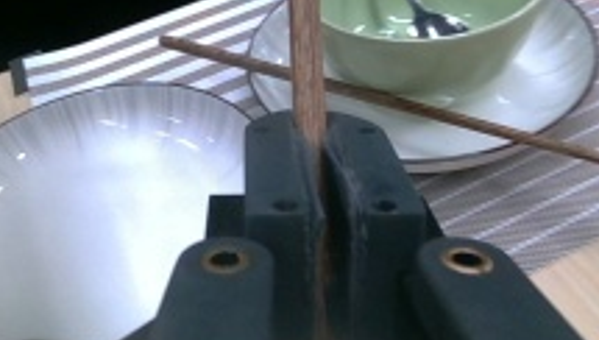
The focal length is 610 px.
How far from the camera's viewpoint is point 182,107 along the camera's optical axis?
1.035 ft

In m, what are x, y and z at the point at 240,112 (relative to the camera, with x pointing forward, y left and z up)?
(0.293, 0.029, 0.028)

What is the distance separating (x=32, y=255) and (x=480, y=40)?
0.226m

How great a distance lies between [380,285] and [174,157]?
0.246m

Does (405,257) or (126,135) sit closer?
(405,257)

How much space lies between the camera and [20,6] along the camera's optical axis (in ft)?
3.984

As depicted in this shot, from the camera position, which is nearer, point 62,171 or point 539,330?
point 539,330

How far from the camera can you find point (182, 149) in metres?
0.313

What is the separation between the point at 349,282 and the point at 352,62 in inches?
8.44

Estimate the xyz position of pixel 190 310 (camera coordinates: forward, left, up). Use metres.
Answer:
(0.062, 0.011, -0.014)

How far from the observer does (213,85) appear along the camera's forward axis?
37.6 centimetres

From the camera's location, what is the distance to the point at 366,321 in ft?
0.265

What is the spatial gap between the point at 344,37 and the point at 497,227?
0.109m

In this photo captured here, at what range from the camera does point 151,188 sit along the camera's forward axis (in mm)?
305

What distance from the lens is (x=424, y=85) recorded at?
281mm

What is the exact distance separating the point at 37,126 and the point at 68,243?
72 mm

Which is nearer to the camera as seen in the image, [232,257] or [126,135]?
[232,257]

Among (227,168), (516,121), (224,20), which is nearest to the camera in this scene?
(227,168)

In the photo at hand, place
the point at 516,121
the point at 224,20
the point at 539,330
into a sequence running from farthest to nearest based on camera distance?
the point at 224,20 → the point at 516,121 → the point at 539,330

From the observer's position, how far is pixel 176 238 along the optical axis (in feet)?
0.924

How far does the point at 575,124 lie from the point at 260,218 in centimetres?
28.0

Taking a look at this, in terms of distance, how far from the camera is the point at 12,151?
0.308 m

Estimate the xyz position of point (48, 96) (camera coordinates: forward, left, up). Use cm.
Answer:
(38.7, 16.6, 4.9)
